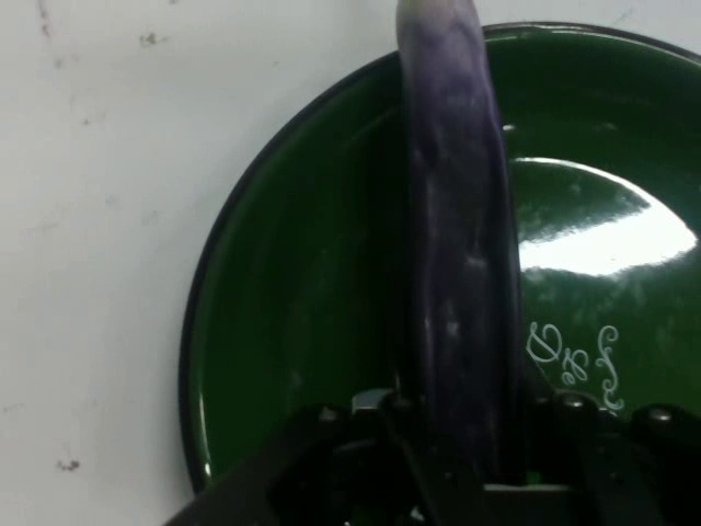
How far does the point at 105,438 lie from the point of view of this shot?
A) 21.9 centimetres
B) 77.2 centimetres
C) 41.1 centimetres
A) 21.9 centimetres
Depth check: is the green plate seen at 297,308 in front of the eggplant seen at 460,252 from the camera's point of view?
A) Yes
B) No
B) No
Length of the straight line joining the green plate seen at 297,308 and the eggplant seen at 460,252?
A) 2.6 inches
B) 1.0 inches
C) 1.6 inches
A) 2.6 inches
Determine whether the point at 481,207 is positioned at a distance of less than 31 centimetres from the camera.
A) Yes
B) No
A) Yes
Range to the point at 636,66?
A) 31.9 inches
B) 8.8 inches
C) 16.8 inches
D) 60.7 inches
B) 8.8 inches
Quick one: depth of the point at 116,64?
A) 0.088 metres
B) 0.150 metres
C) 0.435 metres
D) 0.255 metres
D) 0.255 metres
